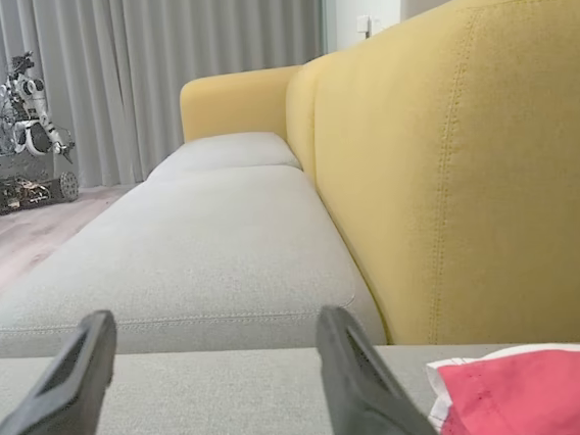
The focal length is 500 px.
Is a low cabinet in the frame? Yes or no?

No

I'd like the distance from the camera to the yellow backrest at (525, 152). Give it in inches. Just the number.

21

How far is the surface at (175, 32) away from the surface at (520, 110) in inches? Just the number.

138

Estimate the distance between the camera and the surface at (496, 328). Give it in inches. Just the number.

23

